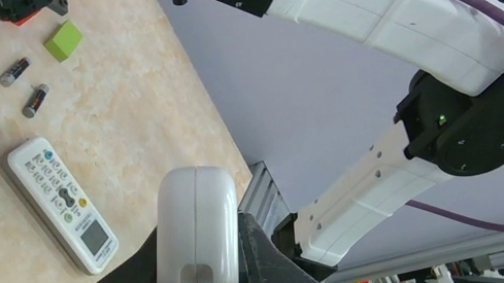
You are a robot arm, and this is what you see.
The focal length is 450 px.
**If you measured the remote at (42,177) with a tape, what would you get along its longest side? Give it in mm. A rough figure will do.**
131 mm.

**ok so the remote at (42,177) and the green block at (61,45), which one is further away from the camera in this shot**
The green block.

